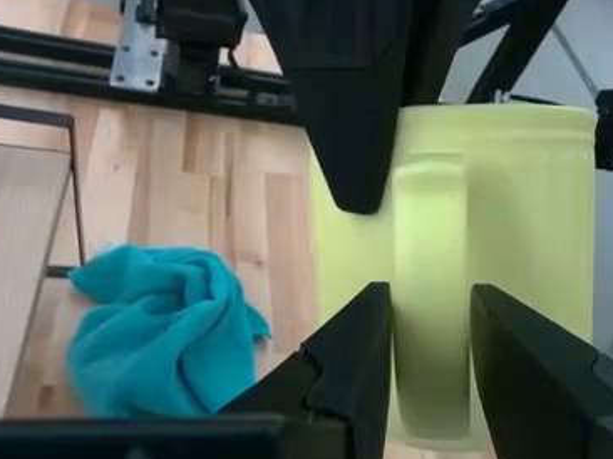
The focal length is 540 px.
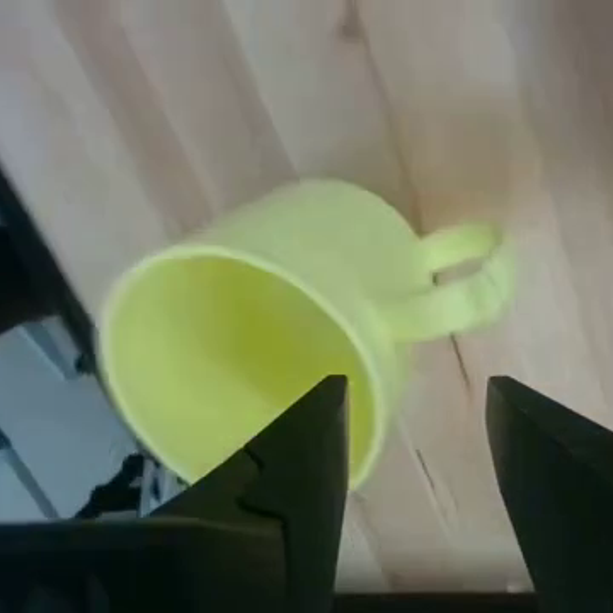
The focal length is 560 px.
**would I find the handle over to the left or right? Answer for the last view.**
Right.

